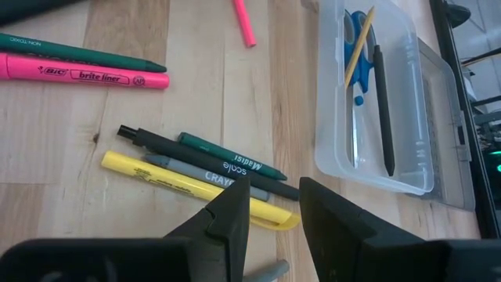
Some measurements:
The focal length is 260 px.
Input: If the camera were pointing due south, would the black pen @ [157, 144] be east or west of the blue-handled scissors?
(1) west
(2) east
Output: (2)
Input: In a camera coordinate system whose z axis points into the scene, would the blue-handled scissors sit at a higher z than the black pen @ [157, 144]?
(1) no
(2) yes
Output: (2)
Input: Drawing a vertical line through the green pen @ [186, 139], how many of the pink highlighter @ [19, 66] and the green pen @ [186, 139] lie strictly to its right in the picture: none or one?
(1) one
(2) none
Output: (2)
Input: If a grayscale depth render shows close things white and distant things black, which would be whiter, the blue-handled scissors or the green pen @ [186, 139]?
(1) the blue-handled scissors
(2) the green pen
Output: (2)
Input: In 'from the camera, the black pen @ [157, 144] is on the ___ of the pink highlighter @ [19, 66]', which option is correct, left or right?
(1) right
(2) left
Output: (1)
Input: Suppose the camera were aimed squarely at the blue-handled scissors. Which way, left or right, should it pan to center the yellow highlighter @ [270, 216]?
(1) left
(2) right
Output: (1)
